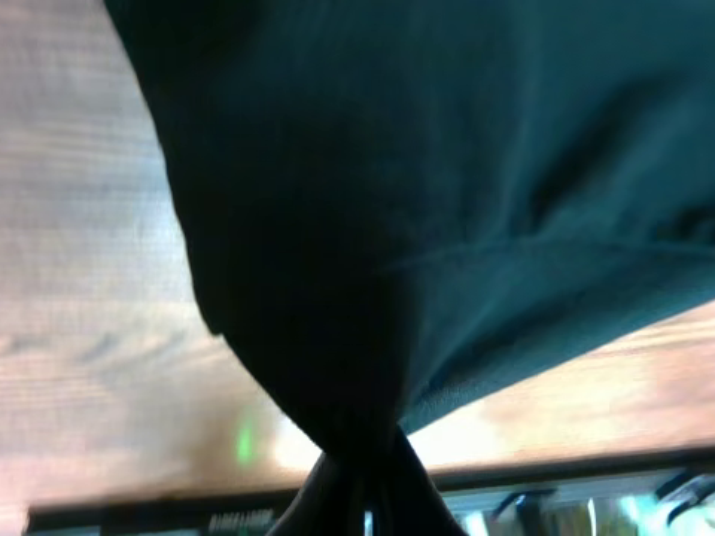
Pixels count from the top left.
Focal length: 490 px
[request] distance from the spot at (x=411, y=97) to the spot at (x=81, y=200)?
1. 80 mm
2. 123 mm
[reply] 2
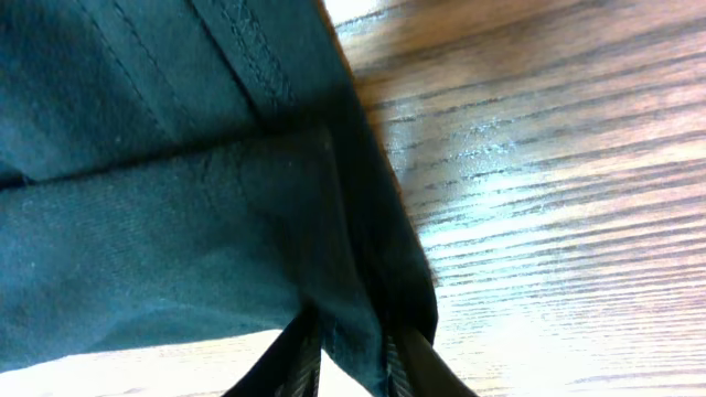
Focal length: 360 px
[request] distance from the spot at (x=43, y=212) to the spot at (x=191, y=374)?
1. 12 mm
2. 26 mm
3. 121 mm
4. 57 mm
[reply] 3
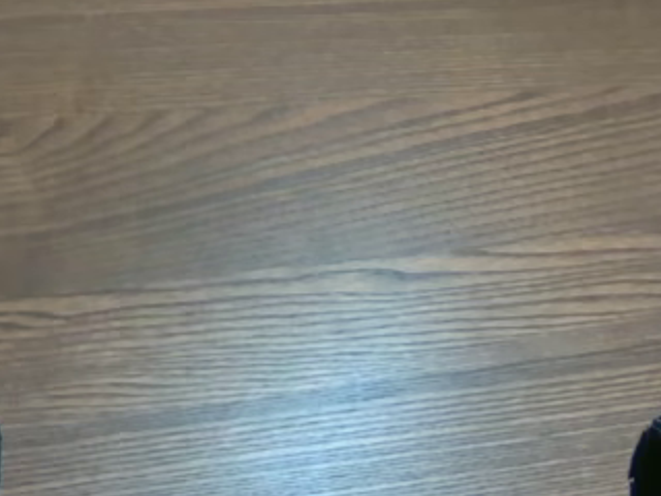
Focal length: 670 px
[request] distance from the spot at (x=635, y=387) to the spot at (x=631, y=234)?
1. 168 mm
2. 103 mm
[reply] 2
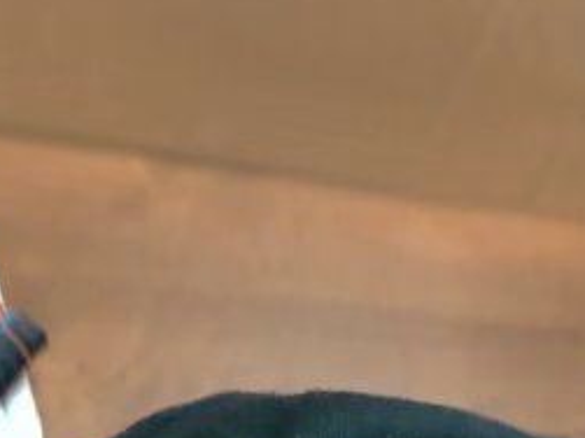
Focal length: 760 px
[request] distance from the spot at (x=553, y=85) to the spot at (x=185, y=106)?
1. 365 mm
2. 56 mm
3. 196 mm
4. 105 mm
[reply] 1
